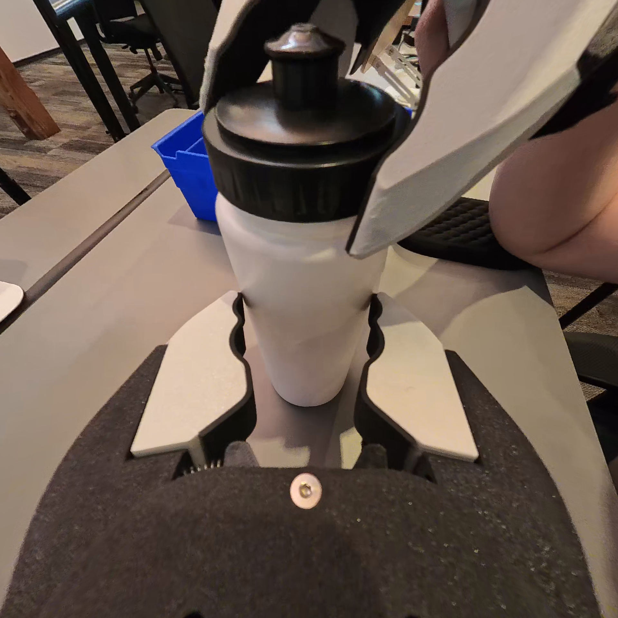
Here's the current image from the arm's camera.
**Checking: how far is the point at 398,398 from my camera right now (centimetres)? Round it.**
7 cm.

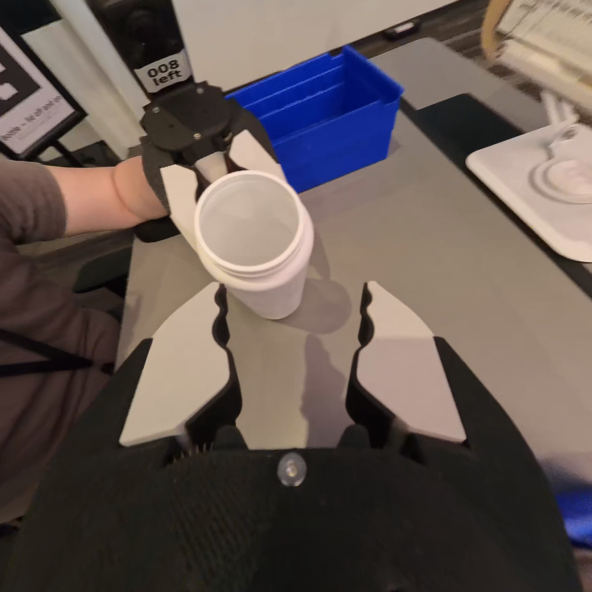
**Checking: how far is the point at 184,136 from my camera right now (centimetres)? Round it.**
20 cm.

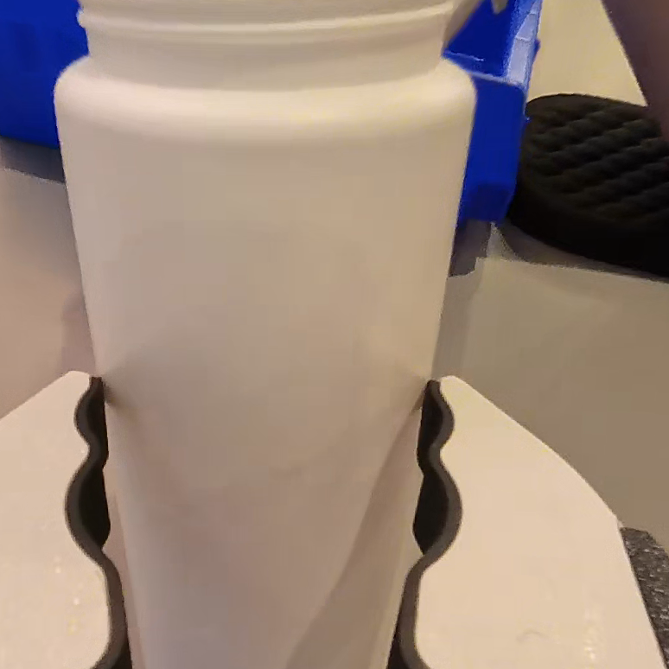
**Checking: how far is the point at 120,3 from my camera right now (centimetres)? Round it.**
9 cm.

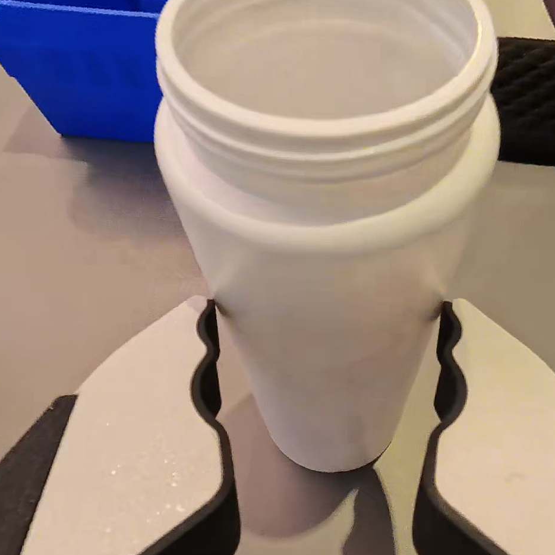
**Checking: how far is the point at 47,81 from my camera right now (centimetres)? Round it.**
36 cm.

